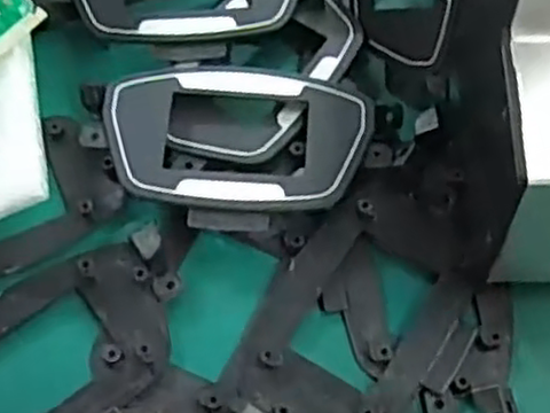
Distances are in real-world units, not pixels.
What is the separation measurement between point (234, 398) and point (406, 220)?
9.3 cm

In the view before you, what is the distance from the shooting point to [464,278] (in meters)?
0.299

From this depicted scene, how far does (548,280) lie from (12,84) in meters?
0.217

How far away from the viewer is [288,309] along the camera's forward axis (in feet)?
0.969

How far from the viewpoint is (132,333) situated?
0.965 feet

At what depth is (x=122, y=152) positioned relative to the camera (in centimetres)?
31.4

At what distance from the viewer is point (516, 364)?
286 millimetres

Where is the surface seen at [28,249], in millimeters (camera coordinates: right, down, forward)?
(-95, 17, 318)

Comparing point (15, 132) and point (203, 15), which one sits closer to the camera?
point (15, 132)

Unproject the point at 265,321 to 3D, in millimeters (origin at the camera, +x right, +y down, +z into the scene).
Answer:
(-3, 42, 293)

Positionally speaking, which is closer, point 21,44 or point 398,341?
point 398,341

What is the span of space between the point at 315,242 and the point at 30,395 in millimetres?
116

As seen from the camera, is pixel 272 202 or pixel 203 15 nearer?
pixel 272 202

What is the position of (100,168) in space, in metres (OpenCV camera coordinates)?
(-0.069, -0.015, 0.329)

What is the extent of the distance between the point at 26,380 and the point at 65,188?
8.0 cm

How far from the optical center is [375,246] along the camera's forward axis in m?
0.306

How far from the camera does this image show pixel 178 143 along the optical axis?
0.321 m

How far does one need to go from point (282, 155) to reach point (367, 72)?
60 millimetres

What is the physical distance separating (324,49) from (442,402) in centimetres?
15.5

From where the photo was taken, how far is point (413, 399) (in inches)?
10.91

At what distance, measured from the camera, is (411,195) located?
1.009 ft
